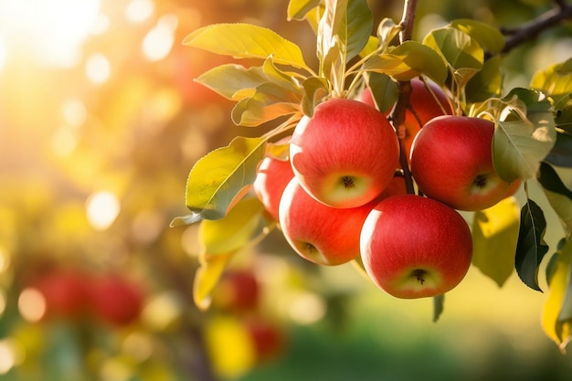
Operator: How far into the scene is the green leaf at (246, 43), counting from the camera?
(1) 49 centimeters
(2) 78 centimeters
(3) 30 centimeters
(4) 125 centimeters
Robot: 2
Operator: Compute the depth of the red apple at (415, 247) in camera coordinates.
(1) 18 centimeters
(2) 35 centimeters
(3) 71 centimeters
(4) 9 centimeters
Robot: 3
Operator: What's the distance between the green leaf at (246, 43) and the apple cluster at (374, 193)?
(1) 94 centimeters
(2) 14 centimeters
(3) 50 centimeters
(4) 27 centimeters
Robot: 2
Operator: Please report the distance between the lens and the apple cluster at (374, 193).
(1) 30 centimeters
(2) 115 centimeters
(3) 74 centimeters
(4) 47 centimeters
Robot: 3
